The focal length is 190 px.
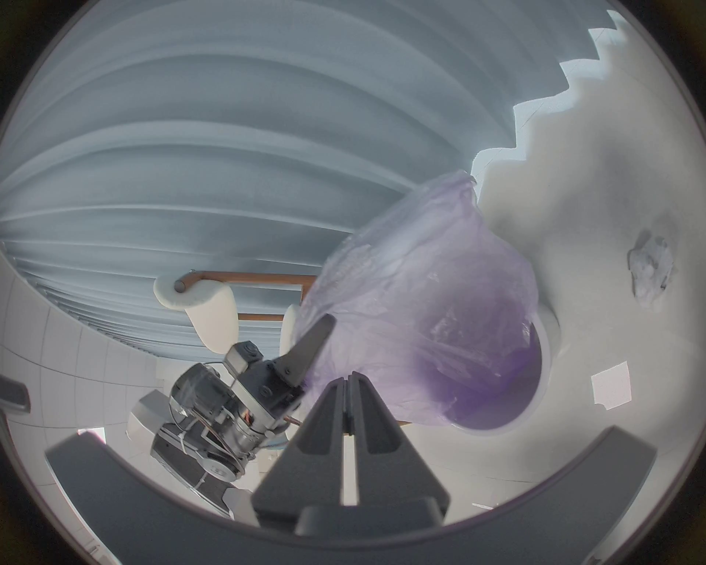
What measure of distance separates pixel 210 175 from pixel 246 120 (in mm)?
190

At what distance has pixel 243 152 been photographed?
35.5 cm

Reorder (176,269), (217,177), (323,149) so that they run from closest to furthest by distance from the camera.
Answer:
(323,149), (217,177), (176,269)

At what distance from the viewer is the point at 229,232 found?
0.515 meters

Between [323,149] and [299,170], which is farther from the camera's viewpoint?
[299,170]

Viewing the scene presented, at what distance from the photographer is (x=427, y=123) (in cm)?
33.8

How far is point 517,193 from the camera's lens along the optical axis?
0.344 m

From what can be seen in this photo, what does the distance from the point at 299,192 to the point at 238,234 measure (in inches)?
9.81

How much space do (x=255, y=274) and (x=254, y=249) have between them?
0.129m

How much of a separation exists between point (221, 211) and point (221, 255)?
0.192 meters

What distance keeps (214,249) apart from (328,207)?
381mm

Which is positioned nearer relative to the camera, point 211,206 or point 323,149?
point 323,149

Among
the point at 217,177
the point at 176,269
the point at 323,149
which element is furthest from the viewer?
the point at 176,269

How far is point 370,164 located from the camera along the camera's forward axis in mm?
344

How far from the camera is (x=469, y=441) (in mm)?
380

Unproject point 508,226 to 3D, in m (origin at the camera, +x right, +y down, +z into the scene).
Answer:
(0.378, -0.138, 0.372)

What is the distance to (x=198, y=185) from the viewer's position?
13.40 inches

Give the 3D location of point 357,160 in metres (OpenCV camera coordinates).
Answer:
(0.011, -0.240, 0.333)

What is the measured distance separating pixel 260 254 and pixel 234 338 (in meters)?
0.368

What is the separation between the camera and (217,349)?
25.46 inches

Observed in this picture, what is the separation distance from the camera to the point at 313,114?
0.272 metres

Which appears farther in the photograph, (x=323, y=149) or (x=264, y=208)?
(x=264, y=208)

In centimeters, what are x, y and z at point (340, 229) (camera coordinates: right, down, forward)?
(-3.4, -15.2, 52.7)
